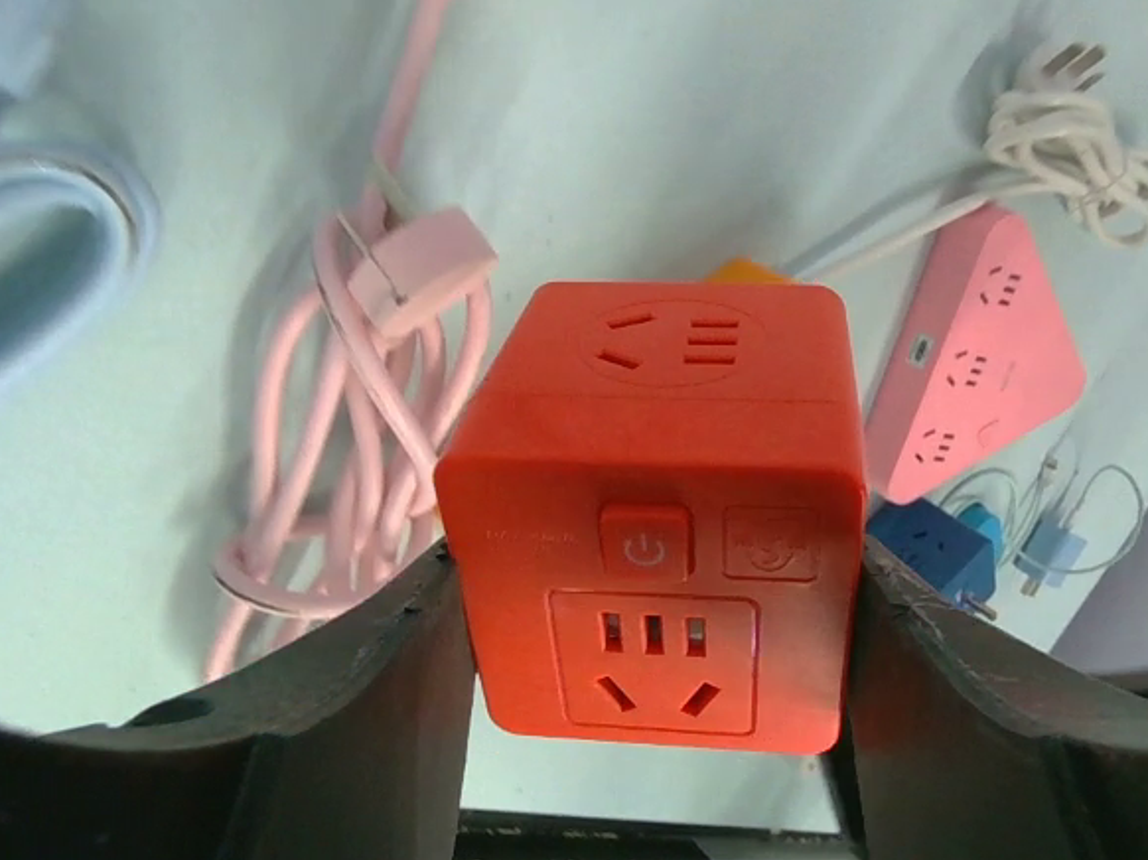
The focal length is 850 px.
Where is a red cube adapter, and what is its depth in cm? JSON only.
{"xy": [651, 470], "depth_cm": 11.1}
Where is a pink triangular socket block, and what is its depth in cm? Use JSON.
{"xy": [983, 377], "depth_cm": 42.4}
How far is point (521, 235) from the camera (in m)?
0.277
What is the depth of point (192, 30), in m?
0.201
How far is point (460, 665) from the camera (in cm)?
12.5
